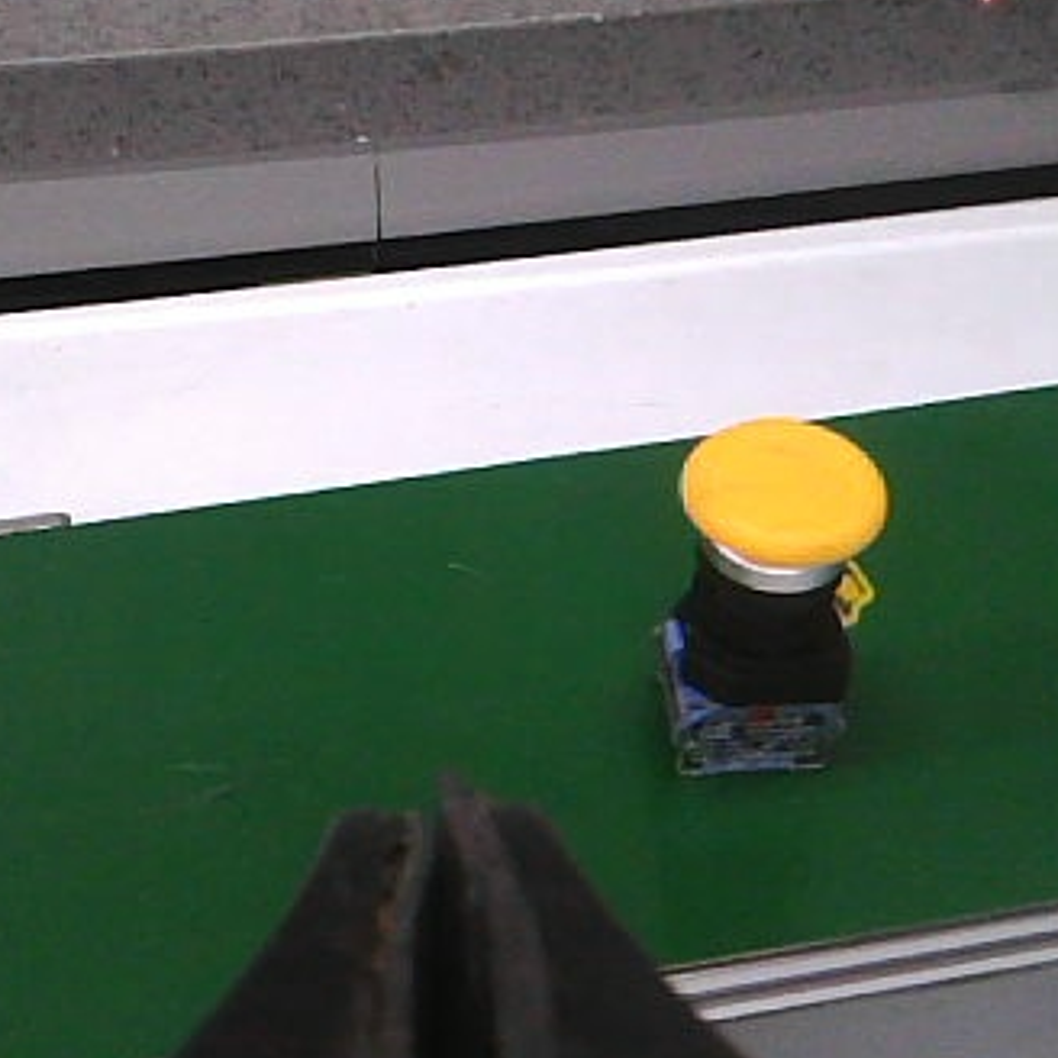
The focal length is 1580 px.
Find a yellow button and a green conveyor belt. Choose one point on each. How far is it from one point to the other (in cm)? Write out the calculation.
Yellow button: pixel (778, 491), depth: about 29.8 cm
Green conveyor belt: pixel (40, 769), depth: about 34.8 cm
Difference in the image plane: about 16.2 cm
Depth difference = 34.8 - 29.8 = 5.0 cm
Total distance = sqrt(difference in the image plane^2 + depth difference^2) = sqrt(16.2^2 + 5.0^2) = 17.0 cm
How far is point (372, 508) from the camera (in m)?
0.402
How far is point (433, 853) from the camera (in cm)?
11.3
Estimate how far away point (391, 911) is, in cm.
9.8
